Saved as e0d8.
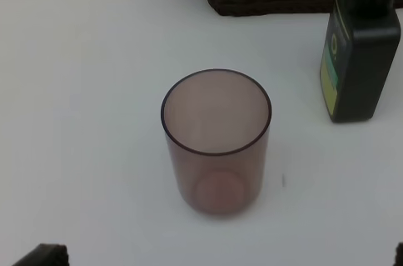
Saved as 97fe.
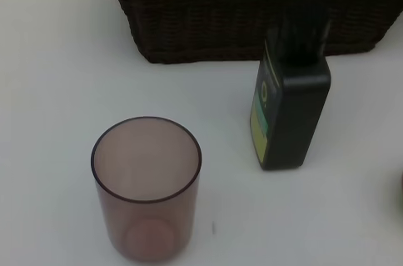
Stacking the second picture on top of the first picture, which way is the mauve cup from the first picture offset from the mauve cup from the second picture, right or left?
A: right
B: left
A
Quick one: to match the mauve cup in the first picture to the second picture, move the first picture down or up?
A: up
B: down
B
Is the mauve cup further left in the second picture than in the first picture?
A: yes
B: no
A
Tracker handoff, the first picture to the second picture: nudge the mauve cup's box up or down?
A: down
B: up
A
